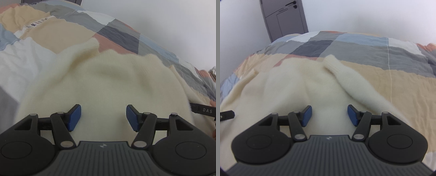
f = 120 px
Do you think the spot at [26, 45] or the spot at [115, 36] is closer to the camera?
spot at [26, 45]
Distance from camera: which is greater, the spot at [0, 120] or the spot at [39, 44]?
spot at [39, 44]
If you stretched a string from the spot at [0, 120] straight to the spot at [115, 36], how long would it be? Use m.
0.520
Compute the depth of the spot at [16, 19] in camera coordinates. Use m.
0.332
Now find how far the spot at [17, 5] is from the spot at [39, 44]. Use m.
0.413
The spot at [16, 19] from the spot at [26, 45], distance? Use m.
0.216
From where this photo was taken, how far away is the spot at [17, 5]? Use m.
0.404
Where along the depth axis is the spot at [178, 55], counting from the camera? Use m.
1.187
